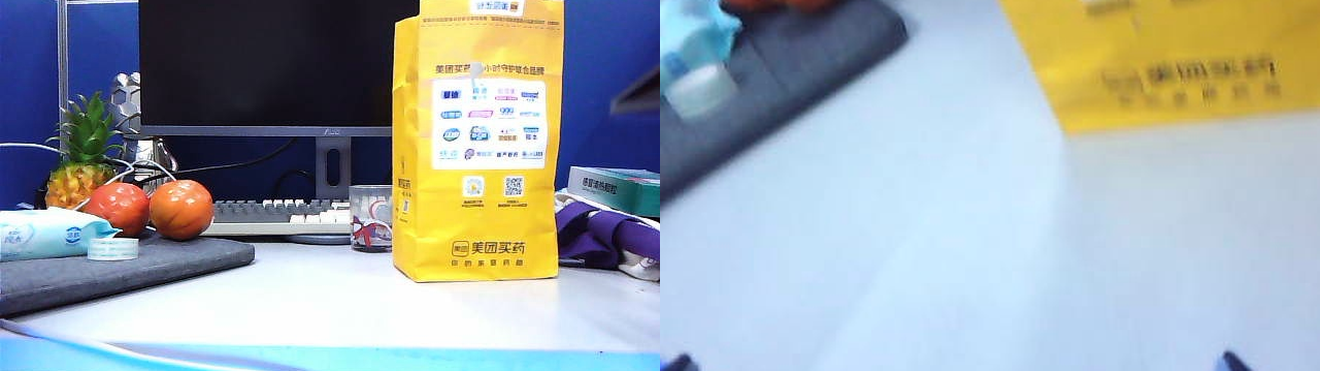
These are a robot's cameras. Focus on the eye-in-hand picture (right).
- What lateral offset do the fingertips have to make up to be aligned with the yellow paper bag at pixel (1203, 36)? Tell me briefly.
- It's 0.081 metres to the right.
- 0.41 metres forward along the gripper axis — would that still leave it short of the yellow paper bag at pixel (1203, 36)? Return a boolean.
- false
